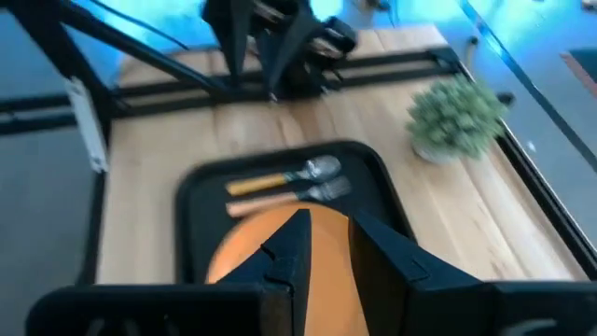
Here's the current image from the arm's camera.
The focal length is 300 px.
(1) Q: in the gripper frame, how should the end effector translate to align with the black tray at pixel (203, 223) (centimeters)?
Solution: 17.2 centimetres left / 19.5 centimetres down
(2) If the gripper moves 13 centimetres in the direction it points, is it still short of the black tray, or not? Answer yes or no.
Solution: yes
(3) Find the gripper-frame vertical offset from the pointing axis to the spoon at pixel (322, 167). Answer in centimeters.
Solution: 13.1 centimetres down
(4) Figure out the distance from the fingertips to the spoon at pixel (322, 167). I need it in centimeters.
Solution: 42.8 centimetres
